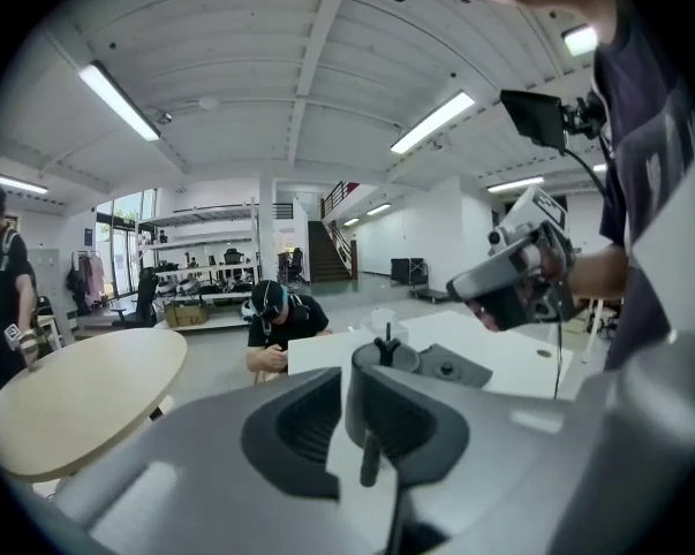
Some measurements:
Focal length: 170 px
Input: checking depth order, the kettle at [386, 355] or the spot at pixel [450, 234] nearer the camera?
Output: kettle at [386, 355]
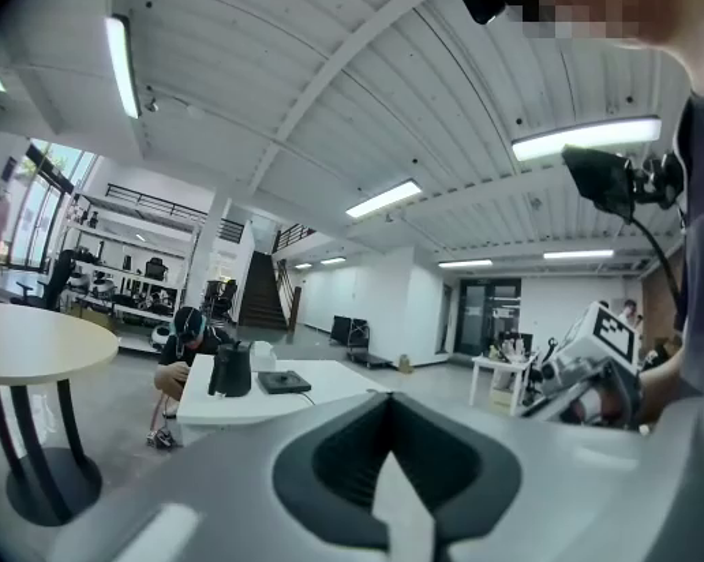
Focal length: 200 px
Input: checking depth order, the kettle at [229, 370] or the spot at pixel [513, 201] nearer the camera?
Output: kettle at [229, 370]
